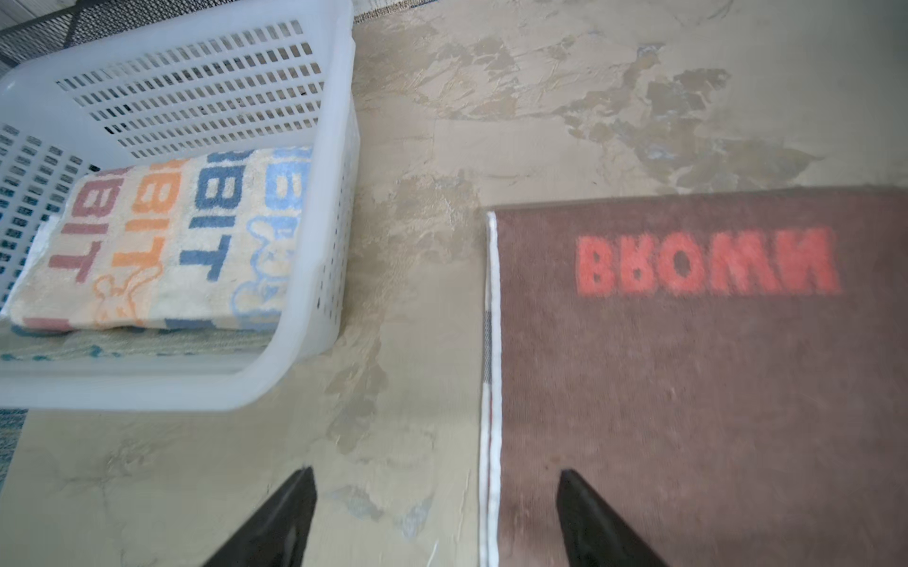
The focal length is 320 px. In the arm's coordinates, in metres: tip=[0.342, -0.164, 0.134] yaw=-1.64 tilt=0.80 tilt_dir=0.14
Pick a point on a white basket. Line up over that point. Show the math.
White basket: at (339, 147)
Spot straight below the gripper: (472, 416)
Error right in the picture ≈ -0.058 m
Error up in the picture ≈ 0.133 m
Picture right, in the arm's axes = (cos(yaw), sin(yaw)) = (cos(-1.64), sin(-1.64)) = (-0.069, -0.998)
Picture up, in the arm's axes = (-sin(yaw), cos(yaw)) = (0.998, -0.069)
Move = error right * picture right + error up * picture up = -0.058 * (-0.069, -0.998) + 0.133 * (0.998, -0.069) = (0.137, 0.049) m
New position = tip + move = (0.342, -0.164) + (0.137, 0.049) = (0.479, -0.115) m
Distance to move = sqrt(0.137^2 + 0.049^2) = 0.145 m
Already lined up (within 0.02 m)? 0.145 >= 0.02, so no
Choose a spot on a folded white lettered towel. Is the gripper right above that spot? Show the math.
Folded white lettered towel: at (161, 235)
Spot straight below the gripper: (472, 416)
Error right in the picture ≈ -0.233 m
Error up in the picture ≈ 0.123 m
Picture right, in the arm's axes = (cos(yaw), sin(yaw)) = (cos(-1.64), sin(-1.64)) = (-0.069, -0.998)
Picture up, in the arm's axes = (-sin(yaw), cos(yaw)) = (0.998, -0.069)
Move = error right * picture right + error up * picture up = -0.233 * (-0.069, -0.998) + 0.123 * (0.998, -0.069) = (0.139, 0.224) m
New position = tip + move = (0.342, -0.164) + (0.139, 0.224) = (0.481, 0.060) m
Distance to move = sqrt(0.139^2 + 0.224^2) = 0.264 m
Lined up (within 0.02 m)? 0.264 >= 0.02, so no
